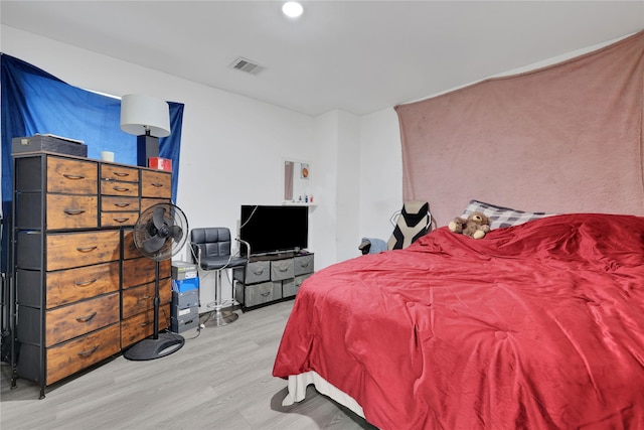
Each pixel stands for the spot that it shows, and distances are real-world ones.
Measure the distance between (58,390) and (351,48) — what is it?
10.7ft

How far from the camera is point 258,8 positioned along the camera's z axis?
81.0 inches

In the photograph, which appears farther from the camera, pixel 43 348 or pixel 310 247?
pixel 310 247

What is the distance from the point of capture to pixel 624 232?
2.00 metres

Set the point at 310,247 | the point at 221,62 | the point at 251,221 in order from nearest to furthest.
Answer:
the point at 221,62 < the point at 251,221 < the point at 310,247

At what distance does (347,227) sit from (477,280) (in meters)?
2.67

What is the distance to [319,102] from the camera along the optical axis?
3842 millimetres

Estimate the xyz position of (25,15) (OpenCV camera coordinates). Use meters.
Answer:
(-2.15, -1.45, 2.13)

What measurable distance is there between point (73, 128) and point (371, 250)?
319 cm

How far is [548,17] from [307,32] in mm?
1788

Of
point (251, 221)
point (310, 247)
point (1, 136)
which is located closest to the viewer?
point (1, 136)

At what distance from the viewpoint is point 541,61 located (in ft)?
9.14

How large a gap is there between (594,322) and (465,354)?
0.48m

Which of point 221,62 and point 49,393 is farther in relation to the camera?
point 221,62

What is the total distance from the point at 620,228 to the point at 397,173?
2259 millimetres

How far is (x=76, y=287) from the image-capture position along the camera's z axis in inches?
76.9

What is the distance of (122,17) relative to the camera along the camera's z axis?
85.2 inches

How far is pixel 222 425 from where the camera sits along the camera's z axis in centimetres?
154

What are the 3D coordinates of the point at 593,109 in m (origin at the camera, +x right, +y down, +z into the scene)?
(2.29, -0.89, 2.48)

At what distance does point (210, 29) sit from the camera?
2.31 m

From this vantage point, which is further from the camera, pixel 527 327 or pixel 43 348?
pixel 43 348

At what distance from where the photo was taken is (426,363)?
1082 mm

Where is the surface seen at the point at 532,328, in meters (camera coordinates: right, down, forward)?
(0.73, 0.39, 1.01)
